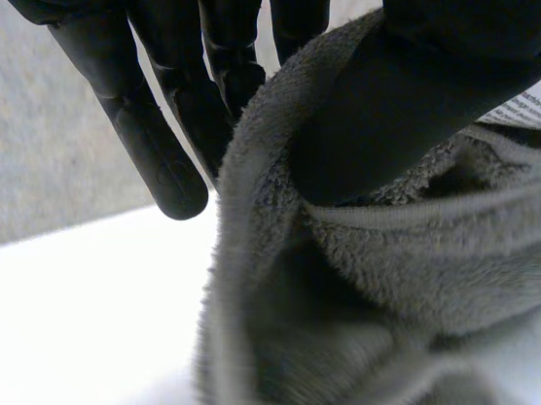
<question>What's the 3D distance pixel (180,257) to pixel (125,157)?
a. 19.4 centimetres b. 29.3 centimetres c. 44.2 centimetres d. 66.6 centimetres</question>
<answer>b</answer>
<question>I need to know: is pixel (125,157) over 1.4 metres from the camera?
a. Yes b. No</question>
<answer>b</answer>
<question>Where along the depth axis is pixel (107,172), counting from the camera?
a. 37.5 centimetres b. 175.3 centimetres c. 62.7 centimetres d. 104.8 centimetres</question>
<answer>c</answer>
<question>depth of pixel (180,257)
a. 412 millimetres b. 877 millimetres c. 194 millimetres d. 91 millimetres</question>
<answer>a</answer>
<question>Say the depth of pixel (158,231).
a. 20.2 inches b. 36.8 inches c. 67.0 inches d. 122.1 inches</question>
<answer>a</answer>
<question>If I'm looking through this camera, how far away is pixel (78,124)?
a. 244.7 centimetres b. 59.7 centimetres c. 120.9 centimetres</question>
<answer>b</answer>
